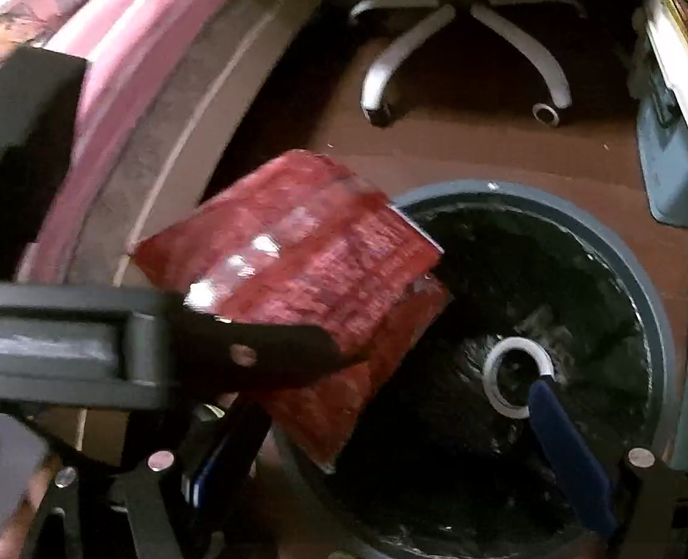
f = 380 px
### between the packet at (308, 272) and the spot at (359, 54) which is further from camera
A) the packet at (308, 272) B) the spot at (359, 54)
B

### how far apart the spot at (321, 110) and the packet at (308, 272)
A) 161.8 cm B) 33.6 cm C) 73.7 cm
C

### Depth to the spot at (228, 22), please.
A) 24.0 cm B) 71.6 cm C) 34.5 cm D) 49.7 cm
D

